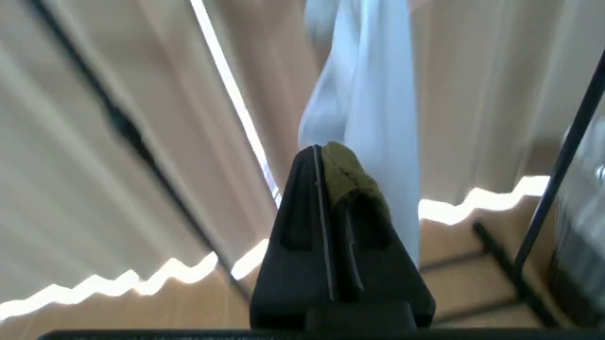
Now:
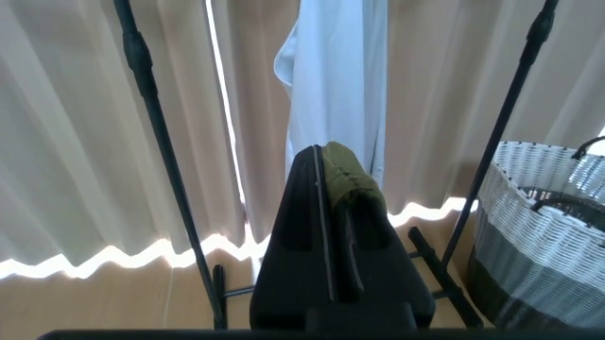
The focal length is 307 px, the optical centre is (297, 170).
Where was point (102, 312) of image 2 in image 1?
[170, 326]
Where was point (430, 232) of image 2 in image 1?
[499, 226]
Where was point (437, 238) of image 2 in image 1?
[508, 233]
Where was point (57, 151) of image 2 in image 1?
[104, 189]
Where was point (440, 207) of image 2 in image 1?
[509, 192]
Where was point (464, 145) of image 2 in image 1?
[536, 122]
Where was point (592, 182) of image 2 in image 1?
out of view
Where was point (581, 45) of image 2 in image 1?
out of view
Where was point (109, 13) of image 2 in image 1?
[114, 59]
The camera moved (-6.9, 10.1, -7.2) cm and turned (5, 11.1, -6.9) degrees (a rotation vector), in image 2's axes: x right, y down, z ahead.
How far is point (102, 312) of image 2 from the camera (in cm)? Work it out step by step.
In image 1: (170, 326)
Lens distortion: small
Corrected for the turn = (170, 326) rotated by (-5, -11.1, 6.9) degrees = (60, 359)
Shift in y = 359 - 312 = 47 px
Pixels from centre = 359 - 170 = 189 px
Depth = (focal length · move down - pixels from centre · move ahead) / shift = (307 · 10.1 - 189 · (-7.2)) / 47 = (3100.7 - (-1360.8)) / 47 = 4461.5 / 47 = 94.9 cm
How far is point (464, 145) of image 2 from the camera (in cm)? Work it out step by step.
In image 1: (536, 122)
Lens distortion: small
Corrected for the turn = (536, 122) rotated by (-5, -11.1, 6.9) degrees = (453, 175)
Shift in y = 175 - 145 = 30 px
Pixels from centre = 175 - 170 = 5 px
Depth = (focal length · move down - pixels from centre · move ahead) / shift = (307 · 10.1 - 5 · (-7.2)) / 30 = (3100.7 - (-36)) / 30 = 3136.7 / 30 = 104.6 cm
